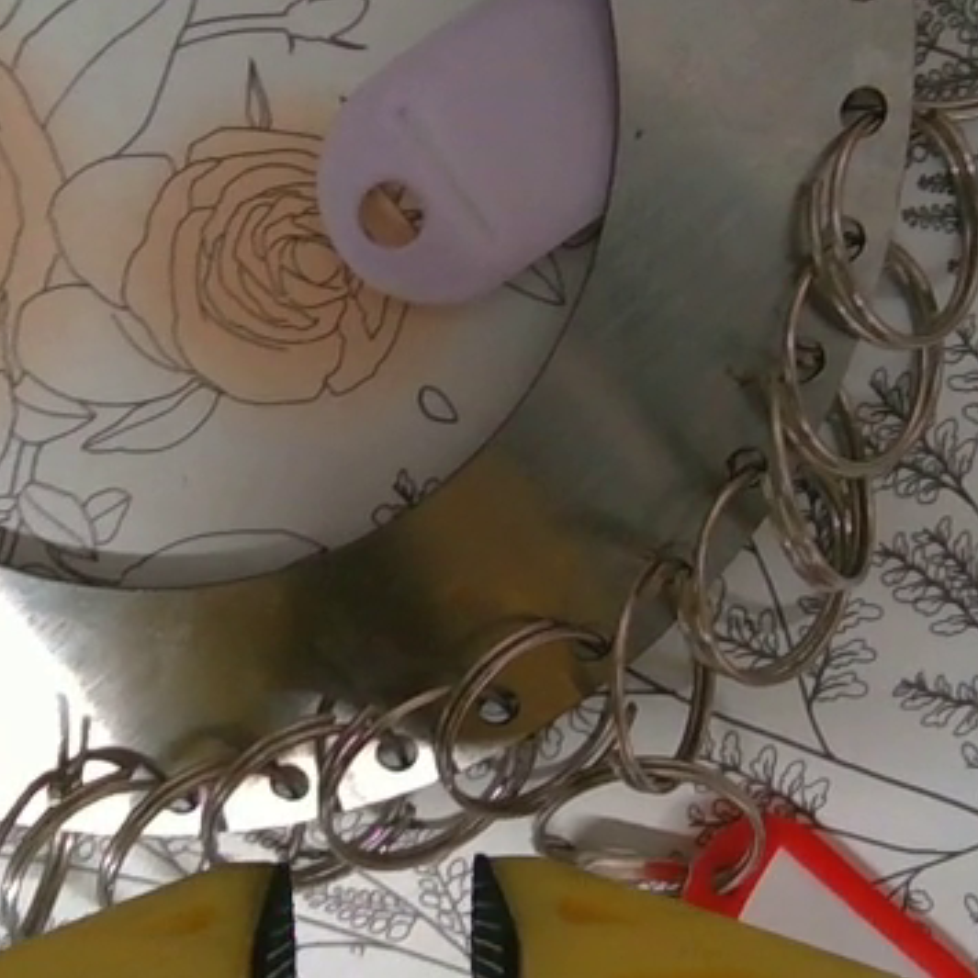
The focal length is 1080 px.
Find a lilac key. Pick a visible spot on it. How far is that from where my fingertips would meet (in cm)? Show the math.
Where the fingertips would meet: pixel (385, 907), depth ≈ 9.3 cm
Lilac key: pixel (483, 128), depth ≈ 10.1 cm
Ahead = object depth - fingertip depth = 10.1 - 9.3 = 0.8 cm
Right of the fingertips ≈ 0.9 cm
Down from the fingertips ≈ -7.0 cm
Distance = √(ahead² + right² + down²) = √(0.8² + 0.9² + (-7.0)²) = 7.1 cm
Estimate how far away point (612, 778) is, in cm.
11.7
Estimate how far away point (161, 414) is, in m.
0.10
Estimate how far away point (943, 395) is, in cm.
11.0
